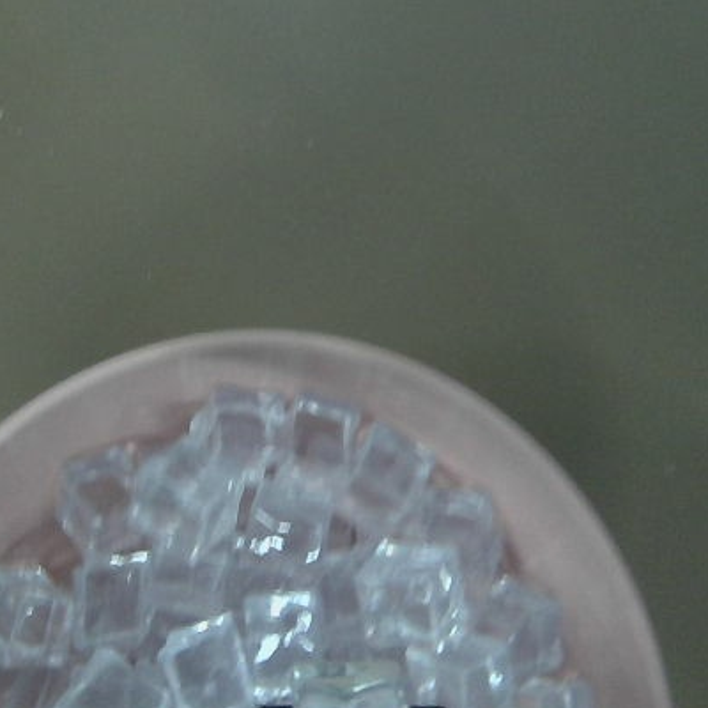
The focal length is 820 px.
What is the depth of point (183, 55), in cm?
32.6
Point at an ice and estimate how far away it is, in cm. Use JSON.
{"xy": [200, 657], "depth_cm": 22.2}
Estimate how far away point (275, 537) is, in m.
0.233
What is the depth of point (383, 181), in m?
0.318
